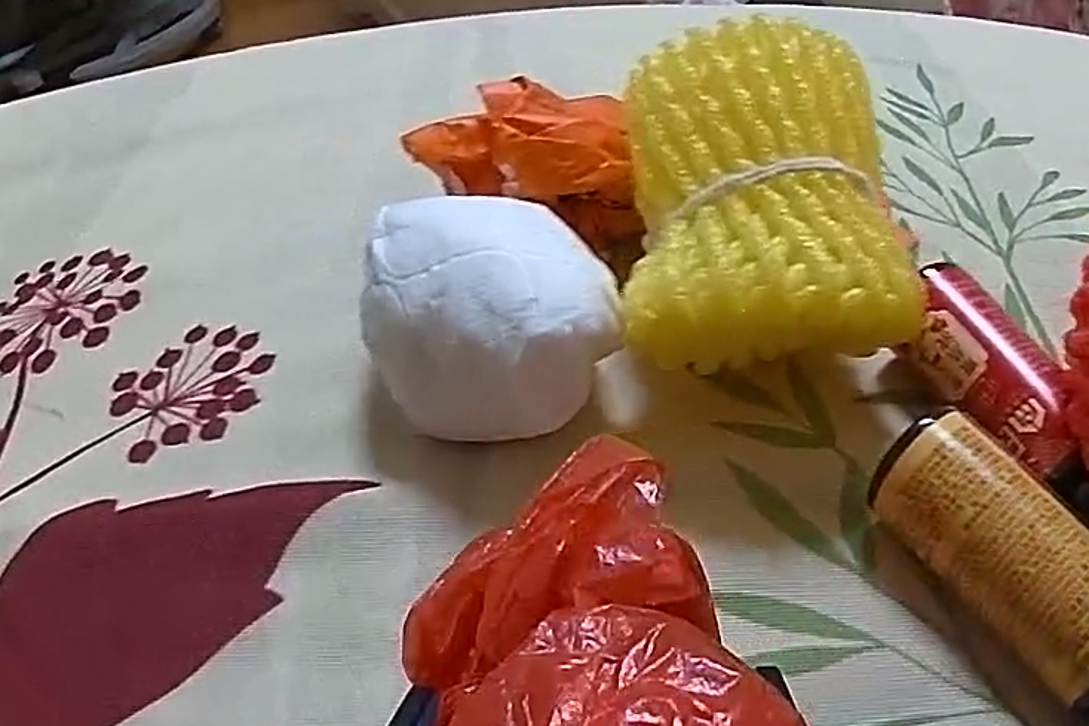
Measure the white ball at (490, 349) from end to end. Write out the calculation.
Physical size ≈ 4.6 cm
Edges: (490, 196), (490, 441)
Size in the image = 441 − 196 = 245 px
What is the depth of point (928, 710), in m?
0.13
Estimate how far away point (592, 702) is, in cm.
8.9
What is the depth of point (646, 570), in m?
0.11
